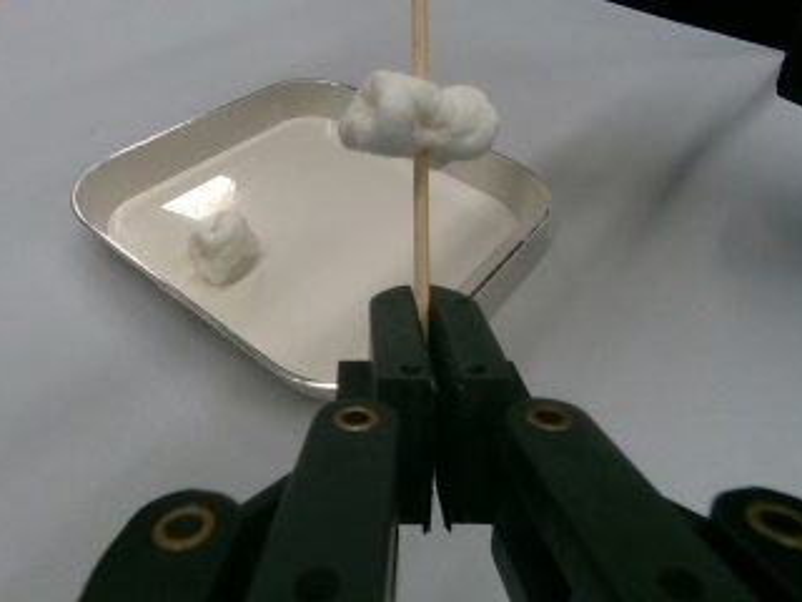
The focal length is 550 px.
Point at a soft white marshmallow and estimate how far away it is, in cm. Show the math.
Position in the image: (221, 244)
Edge pixels: (193, 263), (251, 233)
Size in pixels = sqrt((251 - 193)^2 + (263 - 233)^2) = 65 px
Physical size ≈ 2.3 cm
Depth = focal length * physical size / size in pixels = 550 * 2.3 / 65 = 19.5 cm
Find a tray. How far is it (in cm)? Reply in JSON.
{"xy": [256, 159], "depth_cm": 25.5}
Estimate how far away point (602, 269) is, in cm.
22.7
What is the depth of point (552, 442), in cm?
6.4
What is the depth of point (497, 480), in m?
0.07
